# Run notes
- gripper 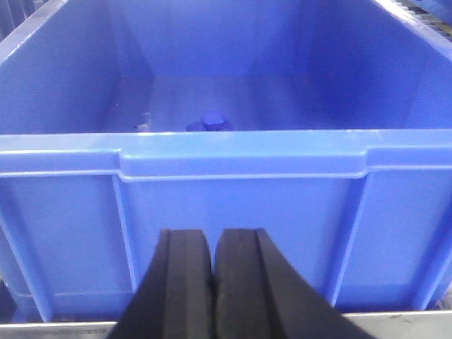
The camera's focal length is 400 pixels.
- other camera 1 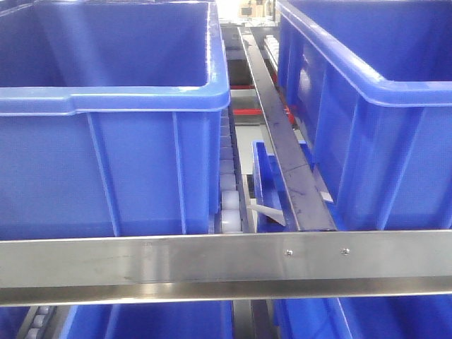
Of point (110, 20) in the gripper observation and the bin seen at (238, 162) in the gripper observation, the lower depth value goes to the bin seen at (238, 162) in the gripper observation.
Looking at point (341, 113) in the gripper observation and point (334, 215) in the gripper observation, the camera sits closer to point (334, 215) in the gripper observation.
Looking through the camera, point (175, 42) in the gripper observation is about 59.7 cm away.
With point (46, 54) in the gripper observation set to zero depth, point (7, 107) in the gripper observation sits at -6.8 cm.
